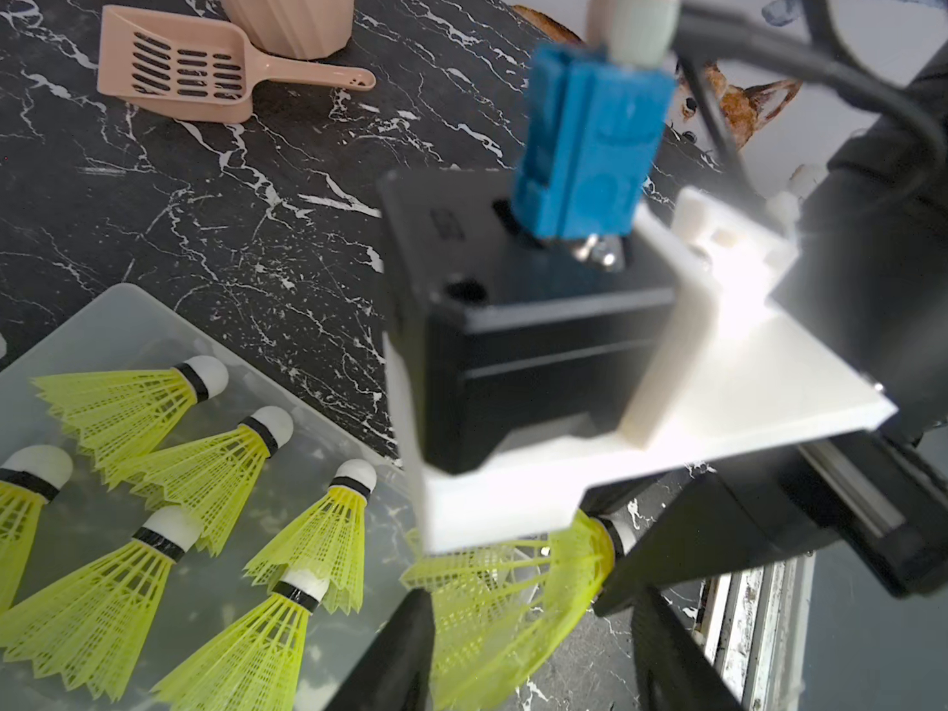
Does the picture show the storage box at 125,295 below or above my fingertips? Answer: Above.
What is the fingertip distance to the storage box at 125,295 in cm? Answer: 28.2 cm.
